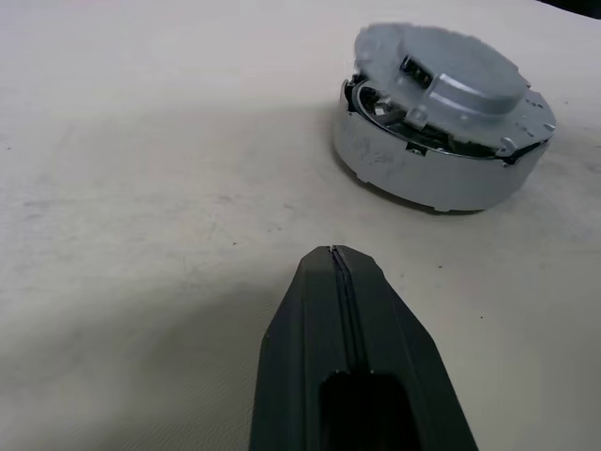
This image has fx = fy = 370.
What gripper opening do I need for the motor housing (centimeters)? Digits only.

8.5

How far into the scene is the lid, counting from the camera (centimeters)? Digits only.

13.2

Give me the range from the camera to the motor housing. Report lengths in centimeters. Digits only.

13.7

